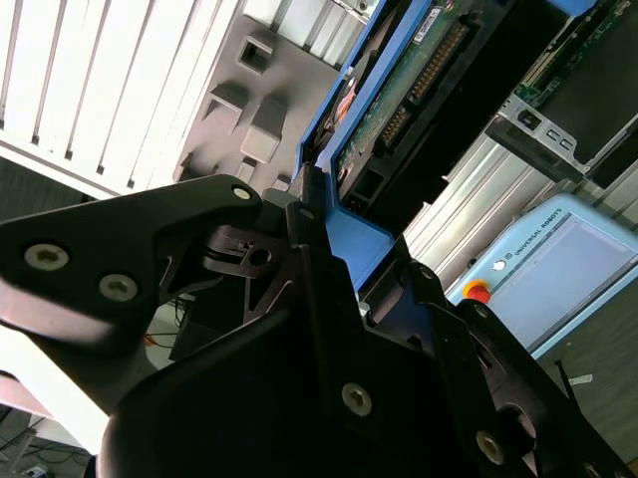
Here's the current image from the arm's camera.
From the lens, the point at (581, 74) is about 41.0 centimetres away.
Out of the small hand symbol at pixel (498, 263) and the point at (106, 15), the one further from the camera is the small hand symbol at pixel (498, 263).
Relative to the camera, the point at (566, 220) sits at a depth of 50.0 centimetres.
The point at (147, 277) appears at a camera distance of 7.2 centimetres.
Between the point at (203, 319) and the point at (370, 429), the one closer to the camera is the point at (370, 429).
